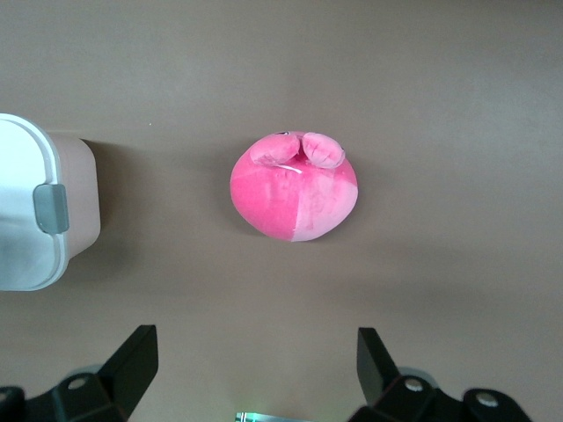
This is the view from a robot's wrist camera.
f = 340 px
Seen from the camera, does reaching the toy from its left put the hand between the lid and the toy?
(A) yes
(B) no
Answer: (A)
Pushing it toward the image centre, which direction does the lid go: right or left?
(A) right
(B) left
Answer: (A)
